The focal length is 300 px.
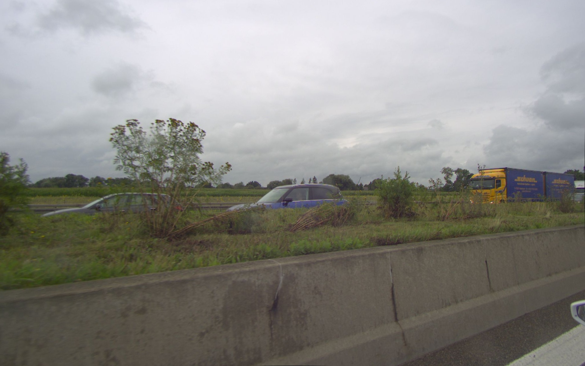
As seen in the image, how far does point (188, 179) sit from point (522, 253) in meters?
4.54

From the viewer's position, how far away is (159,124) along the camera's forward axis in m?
3.49

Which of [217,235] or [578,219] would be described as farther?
[578,219]

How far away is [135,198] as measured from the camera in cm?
351

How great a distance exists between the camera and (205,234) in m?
3.46

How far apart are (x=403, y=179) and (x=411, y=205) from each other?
1.57ft

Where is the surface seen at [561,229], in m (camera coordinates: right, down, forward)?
(4.20, 0.67, 4.73)

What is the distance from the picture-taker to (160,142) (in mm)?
3529

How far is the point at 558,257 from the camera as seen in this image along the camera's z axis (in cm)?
447

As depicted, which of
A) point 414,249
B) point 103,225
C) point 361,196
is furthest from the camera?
point 361,196

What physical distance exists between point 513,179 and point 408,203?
31.5m

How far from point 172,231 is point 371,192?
3.77m

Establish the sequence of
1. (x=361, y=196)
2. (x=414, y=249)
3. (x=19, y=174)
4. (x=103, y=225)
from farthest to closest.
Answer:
1. (x=361, y=196)
2. (x=103, y=225)
3. (x=19, y=174)
4. (x=414, y=249)

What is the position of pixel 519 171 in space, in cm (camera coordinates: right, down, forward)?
(2302, -130, 3067)

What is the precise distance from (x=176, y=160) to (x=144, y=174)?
424 mm

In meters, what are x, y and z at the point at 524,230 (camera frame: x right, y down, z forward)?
(3.20, 0.61, 4.19)

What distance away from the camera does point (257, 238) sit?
3164 millimetres

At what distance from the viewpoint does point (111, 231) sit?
3593 millimetres

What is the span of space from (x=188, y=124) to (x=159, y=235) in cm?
129

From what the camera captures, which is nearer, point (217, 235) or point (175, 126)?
point (217, 235)

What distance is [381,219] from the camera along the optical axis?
5221 millimetres

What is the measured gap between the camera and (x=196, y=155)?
3703 mm

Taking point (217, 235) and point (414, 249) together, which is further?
point (217, 235)
